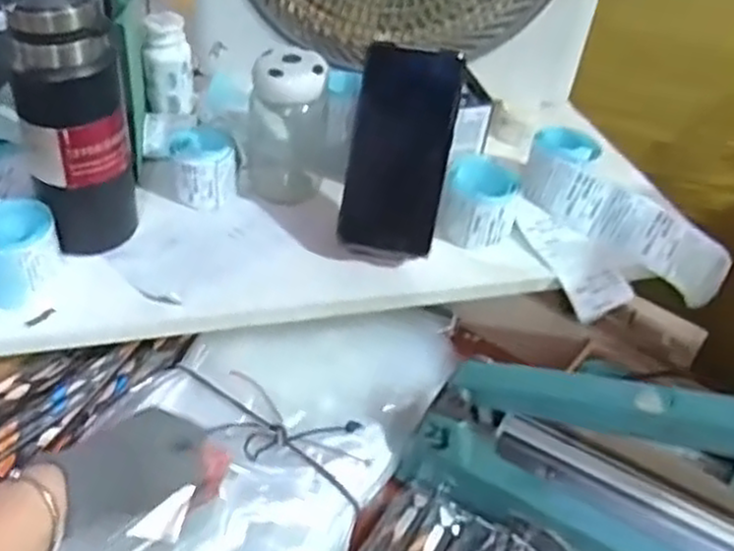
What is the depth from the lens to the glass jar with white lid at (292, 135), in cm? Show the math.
Opposite edges: (290, 46), (279, 203)
Real span parallel to the image plane ~ 14.5 cm
Apparent span = sqrt((290 - 279)**2 + (203 - 46)**2) = 157 px
Focal length ~ 750 px
Depth = focal length * real span / apparent span = 750 * 14.5 / 157 = 69.3 cm
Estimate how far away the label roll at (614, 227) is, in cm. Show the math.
Opposite edges: (531, 147), (722, 284)
Real span parallel to the image plane ~ 20.9 cm
Apparent span = sqrt((722 - 531)**2 + (284 - 147)**2) = 235 px
Depth = focal length * real span / apparent span = 750 * 20.9 / 235 = 66.7 cm
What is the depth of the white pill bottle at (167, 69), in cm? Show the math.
Opposite edges: (162, 10), (173, 114)
Real span parallel to the image plane ~ 10.6 cm
Apparent span = sqrt((173 - 162)**2 + (114 - 10)**2) = 105 px
Depth = focal length * real span / apparent span = 750 * 10.6 / 105 = 75.7 cm
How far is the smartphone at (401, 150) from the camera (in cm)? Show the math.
Opposite edges: (417, 50), (381, 254)
Real span parallel to the image plane ~ 16.6 cm
Apparent span = sqrt((417 - 381)**2 + (254 - 50)**2) = 207 px
Depth = focal length * real span / apparent span = 750 * 16.6 / 207 = 60.1 cm
